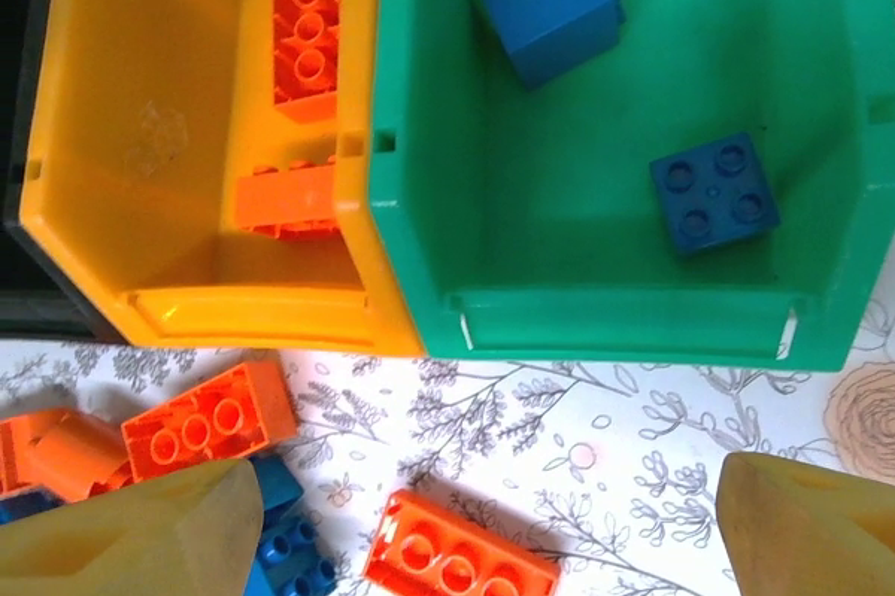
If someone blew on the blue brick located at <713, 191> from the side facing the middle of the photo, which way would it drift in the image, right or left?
Right.
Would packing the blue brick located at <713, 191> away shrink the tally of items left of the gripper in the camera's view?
No.
